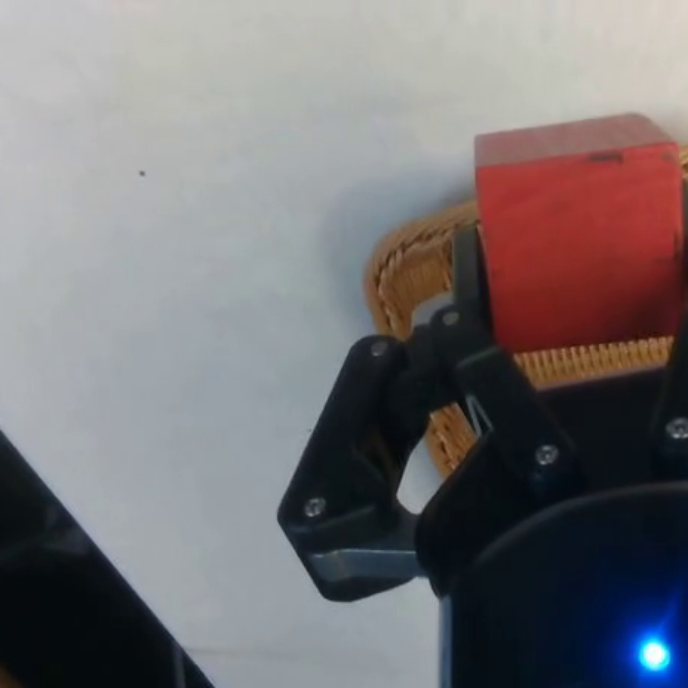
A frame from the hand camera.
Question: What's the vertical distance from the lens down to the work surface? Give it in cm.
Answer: 42.6 cm.

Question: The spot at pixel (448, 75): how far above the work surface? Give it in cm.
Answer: 0.0 cm.

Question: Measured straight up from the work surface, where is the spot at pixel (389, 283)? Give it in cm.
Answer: 6.4 cm.

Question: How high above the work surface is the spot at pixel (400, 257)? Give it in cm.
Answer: 6.7 cm.

